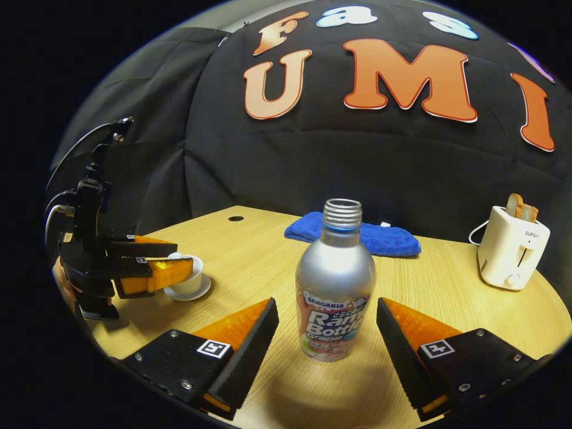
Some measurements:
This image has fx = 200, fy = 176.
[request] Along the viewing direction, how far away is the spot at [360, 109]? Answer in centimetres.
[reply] 38.7 cm
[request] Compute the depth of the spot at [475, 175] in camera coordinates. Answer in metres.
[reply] 0.276 m
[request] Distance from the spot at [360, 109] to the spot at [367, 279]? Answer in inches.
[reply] 18.1 in
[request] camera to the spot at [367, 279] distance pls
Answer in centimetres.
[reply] 11.1 cm
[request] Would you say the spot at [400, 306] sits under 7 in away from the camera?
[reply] yes
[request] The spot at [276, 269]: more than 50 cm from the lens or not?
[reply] no
